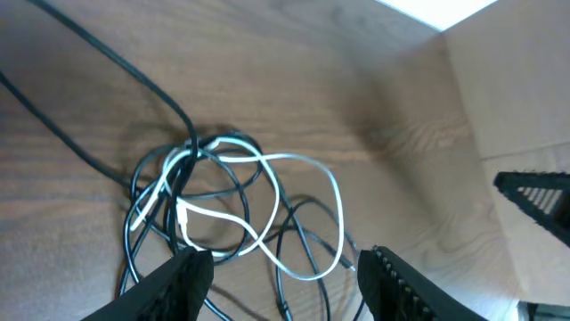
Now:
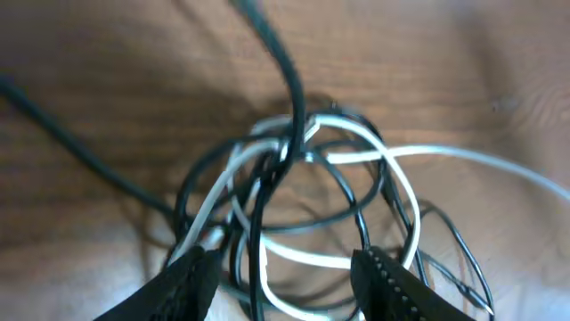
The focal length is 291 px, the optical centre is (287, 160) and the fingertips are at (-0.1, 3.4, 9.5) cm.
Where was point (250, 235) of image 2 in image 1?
[172, 199]
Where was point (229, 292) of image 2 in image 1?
[160, 234]
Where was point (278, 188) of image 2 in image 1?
[192, 175]
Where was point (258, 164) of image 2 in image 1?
[182, 161]
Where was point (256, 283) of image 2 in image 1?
[174, 225]
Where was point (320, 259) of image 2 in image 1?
[215, 213]
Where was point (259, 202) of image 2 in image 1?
[179, 181]
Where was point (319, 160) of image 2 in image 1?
[215, 159]
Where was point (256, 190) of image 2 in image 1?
[178, 174]
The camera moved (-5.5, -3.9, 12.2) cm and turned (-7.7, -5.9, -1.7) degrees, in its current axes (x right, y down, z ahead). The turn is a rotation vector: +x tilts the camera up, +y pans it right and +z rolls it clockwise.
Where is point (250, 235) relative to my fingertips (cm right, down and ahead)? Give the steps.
Same point in image 1: (172, 199)
Lens distortion: small
With the camera's turn undone = (172, 199) rotated by (7.7, 5.9, 1.7) degrees = (206, 156)
Parallax in y = 156 − 235 = -79 px
Pixels from centre = 156 − 160 = -4 px
Depth = (focal length × move down − pixels from centre × move ahead) / parallax = (291 × (-3.9) − (-4) × 12.2) / (-79) = (-1134.9 − (-48.8)) / (-79) = -1086.1 / (-79) = 13.7 cm
Right of the camera = (x − centre x) × depth / focal length = (250 − 287) × 13.7 / 291 = -1.7 cm
Down from the camera = (y − centre y) × depth / focal length = (235 − 160) × 13.7 / 291 = 3.5 cm
From the fingertips = (right, down, depth) − fingertips = (-1.7, 3.5, 13.7) − (-0.1, 3.4, 9.5) = (-1.6, 0.1, 4.2) cm
Would closing now pinch that exact spot? no
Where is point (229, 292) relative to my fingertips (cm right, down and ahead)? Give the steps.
Same point in image 1: (160, 234)
Lens distortion: small
With the camera's turn undone = (160, 234) rotated by (7.7, 5.9, 1.7) degrees = (195, 188)
Parallax in y = 188 − 292 = -104 px
Pixels from centre = 188 − 160 = 28 px
Depth = (focal length × move down − pixels from centre × move ahead) / parallax = (291 × (-3.9) − 28 × 12.2) / (-104) = (-1134.9 − 341.6) / (-104) = -1476.5 / (-104) = 14.2 cm
Right of the camera = (x − centre x) × depth / focal length = (229 − 287) × 14.2 / 291 = -2.8 cm
Down from the camera = (y − centre y) × depth / focal length = (292 − 160) × 14.2 / 291 = 6.4 cm
From the fingertips = (right, down, depth) − fingertips = (-2.8, 6.4, 14.2) − (-0.1, 3.4, 9.5) = (-2.7, 3.0, 4.7) cm
Would closing now pinch that exact spot? no
